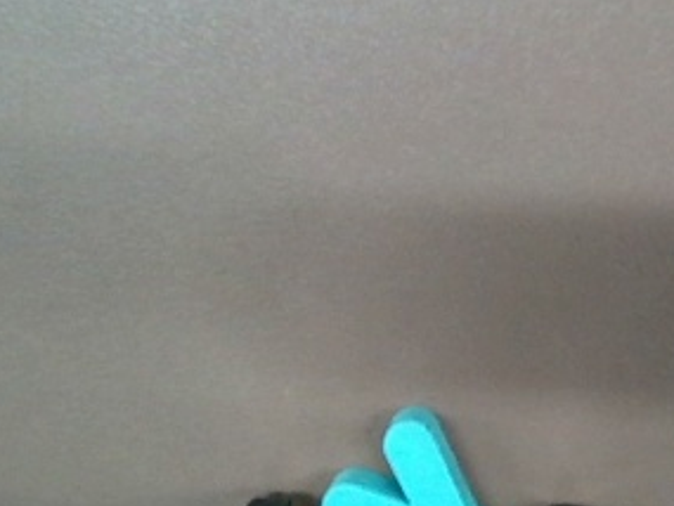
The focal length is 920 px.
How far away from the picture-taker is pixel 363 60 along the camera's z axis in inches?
5.73

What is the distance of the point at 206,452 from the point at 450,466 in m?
0.043

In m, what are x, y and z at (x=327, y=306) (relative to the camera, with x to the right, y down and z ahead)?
(-0.001, 0.009, 0.155)

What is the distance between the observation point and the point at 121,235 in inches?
6.32

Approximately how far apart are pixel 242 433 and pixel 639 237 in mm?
75

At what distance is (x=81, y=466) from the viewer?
0.170m

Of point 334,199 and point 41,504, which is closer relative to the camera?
point 334,199

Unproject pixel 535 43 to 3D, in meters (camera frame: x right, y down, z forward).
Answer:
(0.031, -0.033, 0.139)

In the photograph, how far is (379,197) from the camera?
14.9 cm

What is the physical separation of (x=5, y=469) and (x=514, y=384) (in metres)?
0.092

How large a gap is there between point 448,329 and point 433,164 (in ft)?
0.090

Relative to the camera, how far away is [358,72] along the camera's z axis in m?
0.146

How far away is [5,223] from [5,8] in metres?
0.036

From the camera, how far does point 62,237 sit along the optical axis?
163mm

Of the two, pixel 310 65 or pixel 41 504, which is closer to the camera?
pixel 310 65

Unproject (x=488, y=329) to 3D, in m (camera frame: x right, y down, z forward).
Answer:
(0.025, 0.013, 0.149)

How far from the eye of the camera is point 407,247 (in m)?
0.150

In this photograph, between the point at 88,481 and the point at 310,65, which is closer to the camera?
the point at 310,65

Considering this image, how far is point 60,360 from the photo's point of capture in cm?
16.7

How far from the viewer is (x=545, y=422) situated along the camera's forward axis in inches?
5.90

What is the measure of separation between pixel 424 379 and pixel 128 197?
0.189 feet
